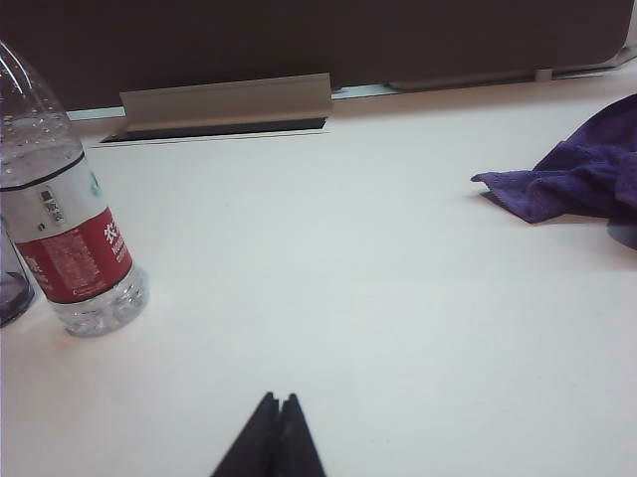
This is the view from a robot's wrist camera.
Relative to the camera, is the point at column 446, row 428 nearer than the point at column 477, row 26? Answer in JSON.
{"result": true}
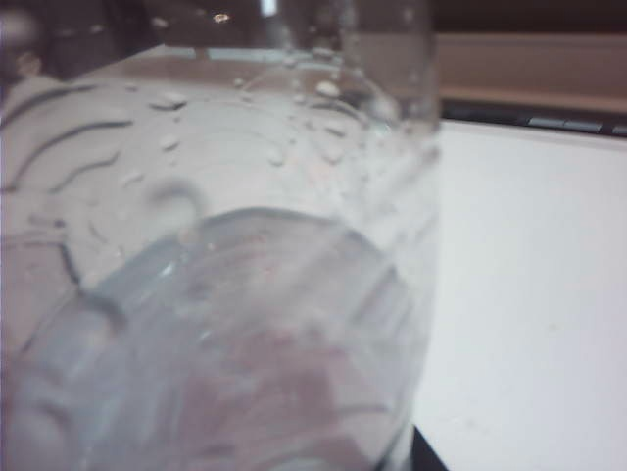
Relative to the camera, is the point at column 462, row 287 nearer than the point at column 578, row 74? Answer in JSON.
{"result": true}
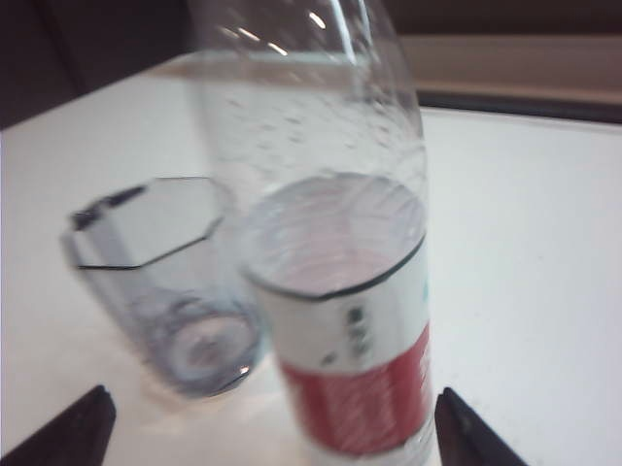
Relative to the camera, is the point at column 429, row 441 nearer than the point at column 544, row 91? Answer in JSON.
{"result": true}
